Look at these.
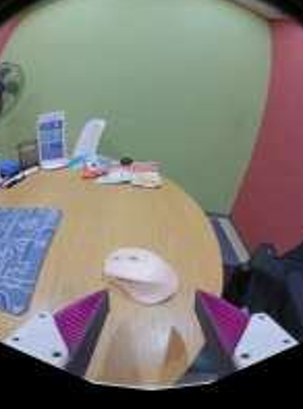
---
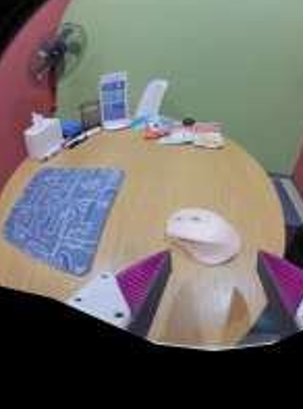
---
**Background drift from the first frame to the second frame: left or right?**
right

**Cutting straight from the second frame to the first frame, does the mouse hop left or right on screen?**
left

